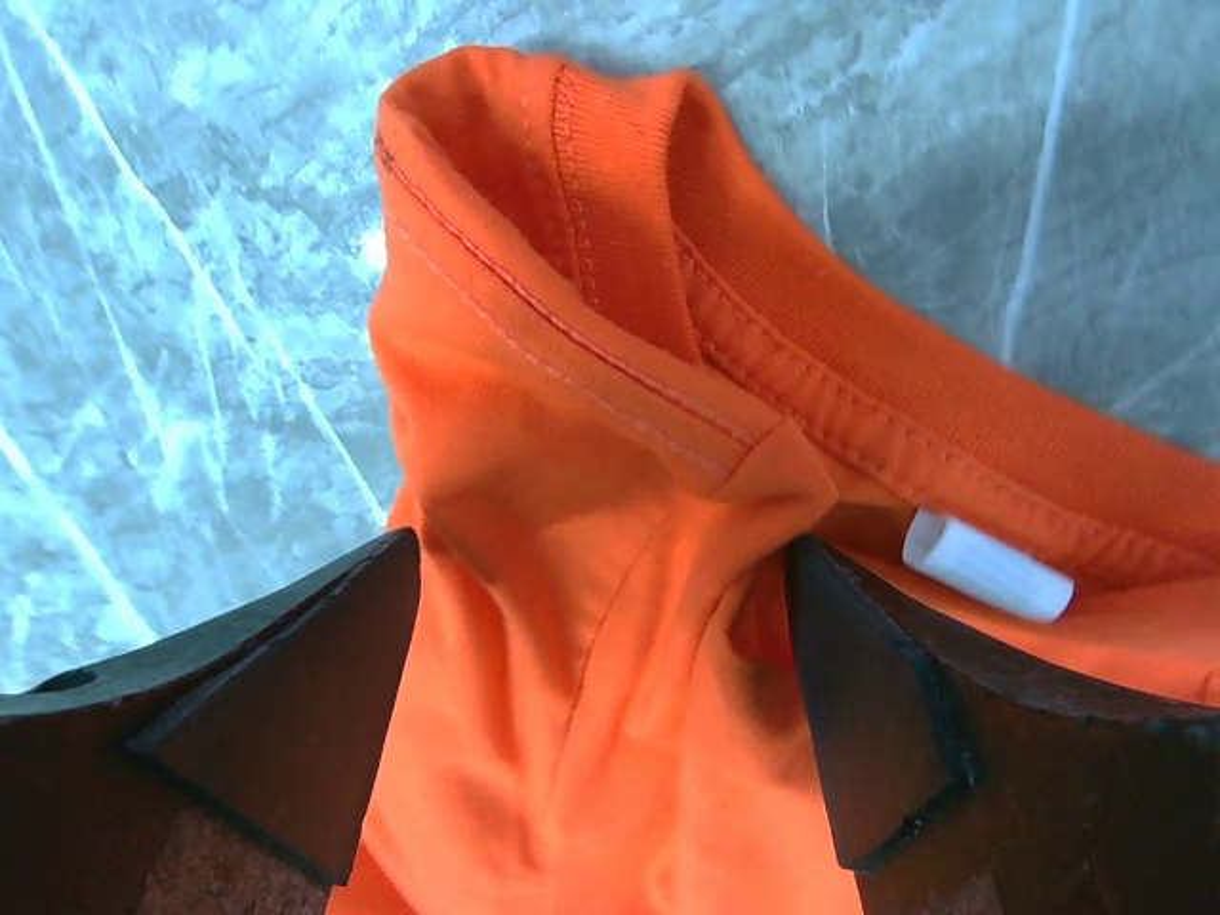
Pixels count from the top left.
I'd like the real length of the white tag, please. [centimetres]
2.7 cm
Find the true width of the white tag. [centimetres]
1.0 cm
